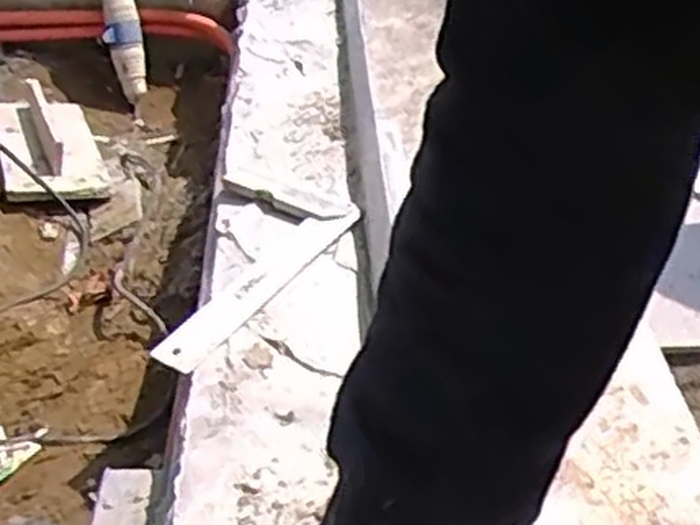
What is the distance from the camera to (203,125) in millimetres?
1362

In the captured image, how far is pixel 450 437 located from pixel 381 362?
0.032 m

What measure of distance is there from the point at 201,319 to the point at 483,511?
0.498 meters

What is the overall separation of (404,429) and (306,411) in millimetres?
397

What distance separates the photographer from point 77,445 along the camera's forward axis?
808 mm

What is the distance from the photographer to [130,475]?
689mm

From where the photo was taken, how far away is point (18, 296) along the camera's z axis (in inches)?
39.69

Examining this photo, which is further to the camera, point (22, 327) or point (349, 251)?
point (22, 327)

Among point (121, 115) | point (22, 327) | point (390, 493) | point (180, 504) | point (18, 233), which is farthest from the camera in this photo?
point (121, 115)

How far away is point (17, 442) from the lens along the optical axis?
828 millimetres

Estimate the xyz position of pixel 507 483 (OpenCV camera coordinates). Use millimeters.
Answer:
(49, 69, 297)

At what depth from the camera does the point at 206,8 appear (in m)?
1.493

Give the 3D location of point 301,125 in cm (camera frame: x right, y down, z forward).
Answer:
(-5.6, -15.8, 106.1)

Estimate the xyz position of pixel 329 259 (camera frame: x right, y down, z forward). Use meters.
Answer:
(-0.018, -0.003, 0.833)

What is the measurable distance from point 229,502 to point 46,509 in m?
0.222

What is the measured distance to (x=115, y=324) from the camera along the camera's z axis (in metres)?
0.967

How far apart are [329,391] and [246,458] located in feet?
0.277

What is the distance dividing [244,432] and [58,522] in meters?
0.190

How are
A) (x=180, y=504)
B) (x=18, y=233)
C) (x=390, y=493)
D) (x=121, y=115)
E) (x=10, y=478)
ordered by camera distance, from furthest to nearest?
(x=121, y=115) > (x=18, y=233) > (x=10, y=478) > (x=180, y=504) > (x=390, y=493)

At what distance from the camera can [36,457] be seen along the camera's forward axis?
803 mm

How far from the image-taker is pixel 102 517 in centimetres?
66.7

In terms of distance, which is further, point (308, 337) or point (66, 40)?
point (66, 40)

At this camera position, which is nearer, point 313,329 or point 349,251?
point 313,329
